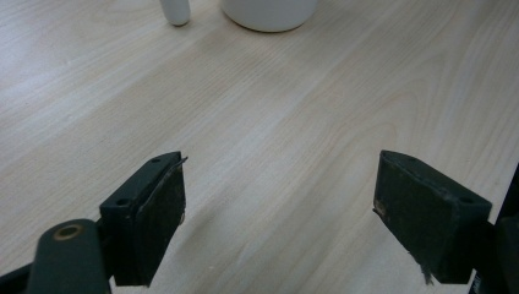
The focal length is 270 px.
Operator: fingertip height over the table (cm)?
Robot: 1.9 cm
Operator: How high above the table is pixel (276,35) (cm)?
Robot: 0.0 cm
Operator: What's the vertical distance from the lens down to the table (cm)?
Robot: 12.1 cm
